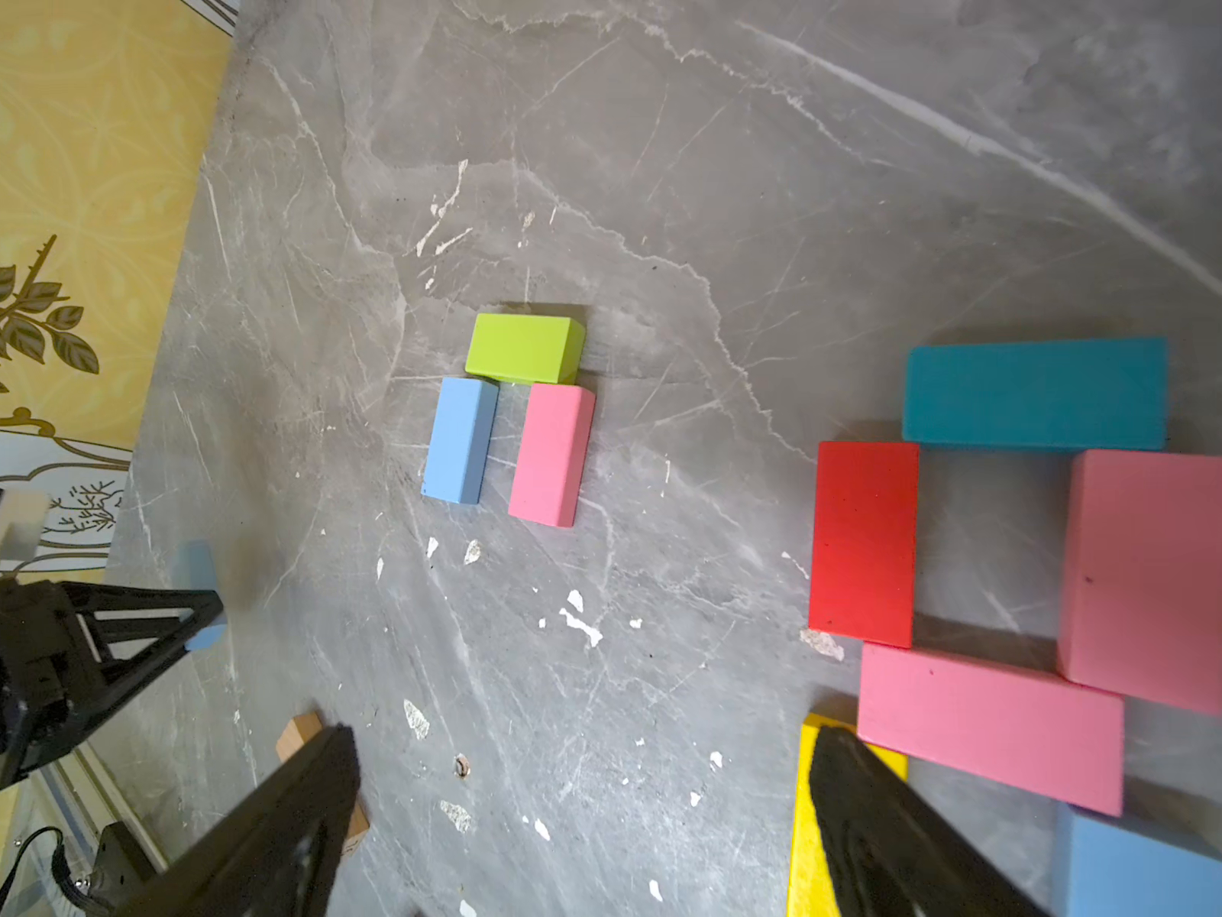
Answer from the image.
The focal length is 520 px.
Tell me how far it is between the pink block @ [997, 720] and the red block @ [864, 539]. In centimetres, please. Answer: about 5.6 centimetres
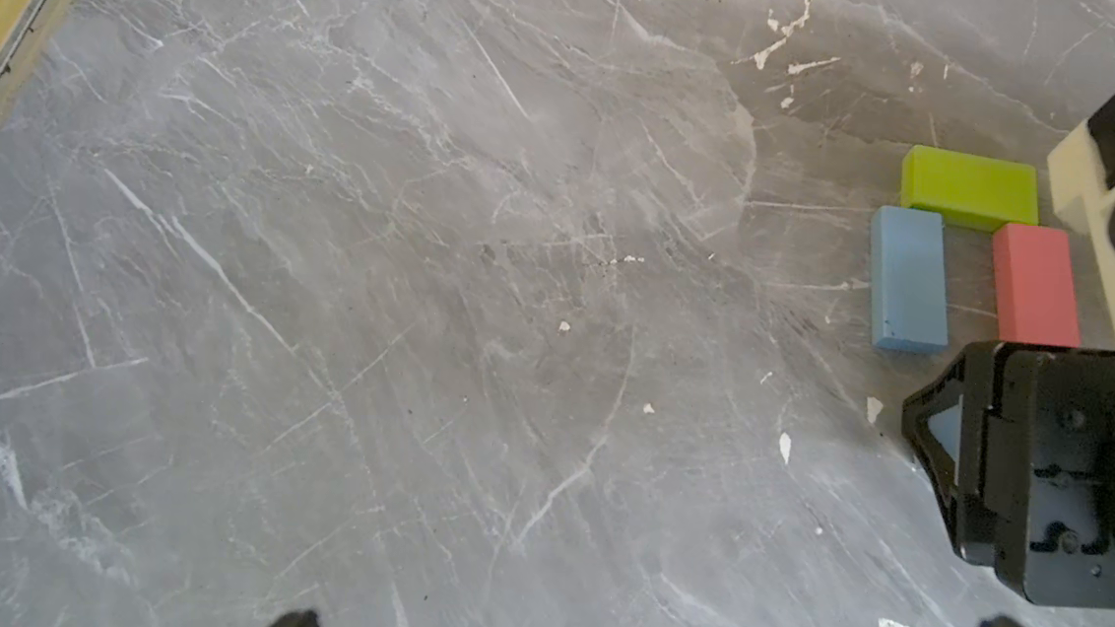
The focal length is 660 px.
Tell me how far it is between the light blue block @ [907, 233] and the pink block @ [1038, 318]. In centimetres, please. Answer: about 6.5 centimetres
